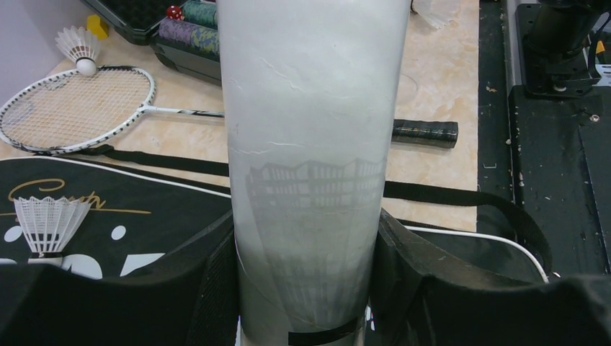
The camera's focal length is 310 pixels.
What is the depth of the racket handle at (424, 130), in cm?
35.0
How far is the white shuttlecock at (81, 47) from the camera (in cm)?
47.8
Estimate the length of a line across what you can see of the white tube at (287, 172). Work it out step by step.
Real size: about 4.7 cm
Edges: (230, 172), (384, 172)
Size in pixels = 384 - 230 = 154 px
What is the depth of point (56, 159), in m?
0.398
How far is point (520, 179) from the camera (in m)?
0.325
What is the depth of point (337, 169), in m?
0.085
